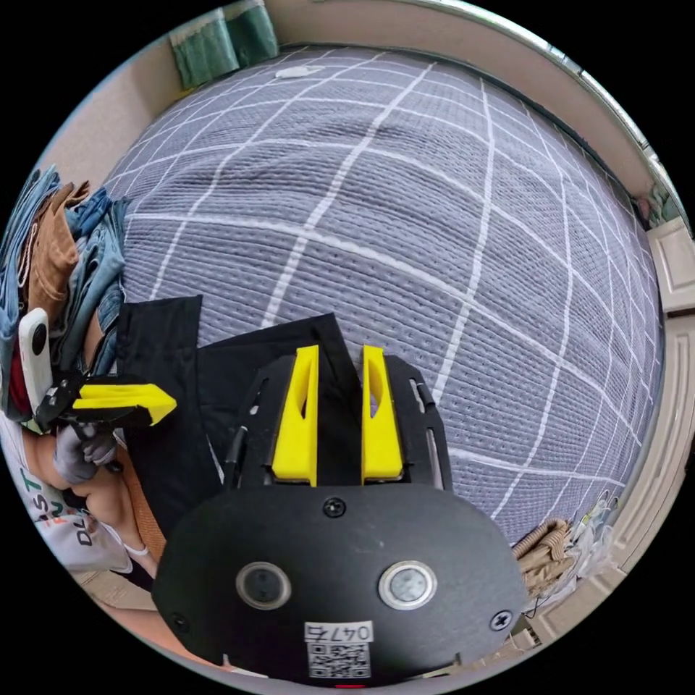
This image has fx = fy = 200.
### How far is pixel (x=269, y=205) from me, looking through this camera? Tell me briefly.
The distance between the lens and pixel (x=269, y=205) is 17.6cm.

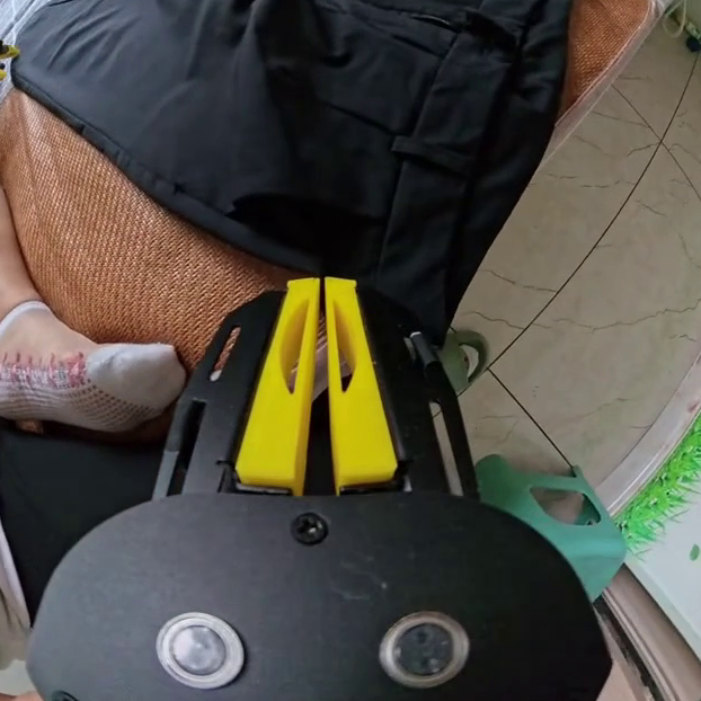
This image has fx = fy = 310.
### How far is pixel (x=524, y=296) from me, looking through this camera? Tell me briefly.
The distance between the lens and pixel (x=524, y=296) is 65.3cm.

